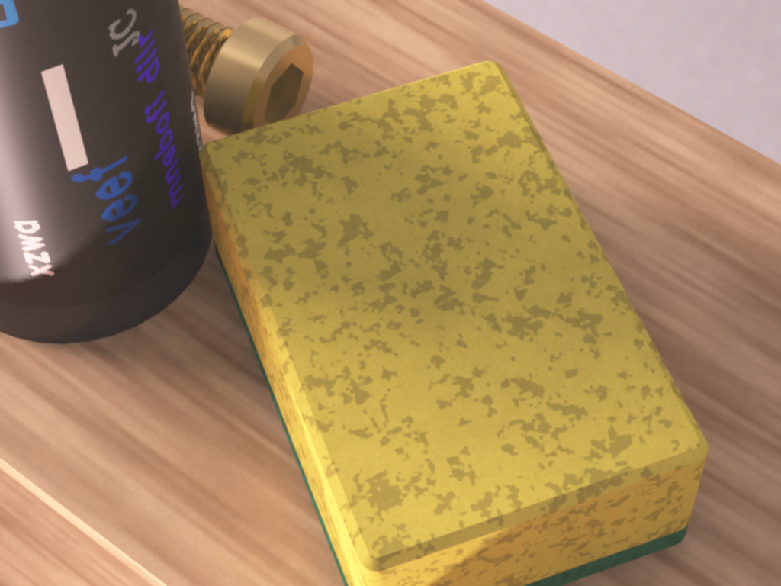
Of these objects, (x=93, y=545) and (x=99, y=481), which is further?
(x=93, y=545)

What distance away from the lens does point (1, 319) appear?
41.0cm

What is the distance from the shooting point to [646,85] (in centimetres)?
201.7

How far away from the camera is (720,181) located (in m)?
0.437

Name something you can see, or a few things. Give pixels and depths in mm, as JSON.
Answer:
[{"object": "sponge", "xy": [449, 342], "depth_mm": 364}]

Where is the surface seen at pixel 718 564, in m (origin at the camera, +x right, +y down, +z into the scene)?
(0.071, 0.059, 0.378)

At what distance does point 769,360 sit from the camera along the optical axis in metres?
0.407

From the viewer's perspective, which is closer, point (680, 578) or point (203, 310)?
point (680, 578)

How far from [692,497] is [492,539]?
0.155 feet

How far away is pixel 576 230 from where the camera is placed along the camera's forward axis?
0.380 metres

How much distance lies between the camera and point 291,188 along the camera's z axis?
0.388 meters

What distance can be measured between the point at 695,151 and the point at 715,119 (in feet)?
5.181

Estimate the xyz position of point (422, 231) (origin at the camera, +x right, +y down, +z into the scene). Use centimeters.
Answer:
(0.7, -1.3, 38.0)

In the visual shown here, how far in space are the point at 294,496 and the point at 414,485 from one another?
52mm

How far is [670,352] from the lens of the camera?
1.342ft

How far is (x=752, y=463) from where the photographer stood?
392 mm

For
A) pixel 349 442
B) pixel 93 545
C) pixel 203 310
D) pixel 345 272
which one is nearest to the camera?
pixel 349 442

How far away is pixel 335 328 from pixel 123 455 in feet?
0.212
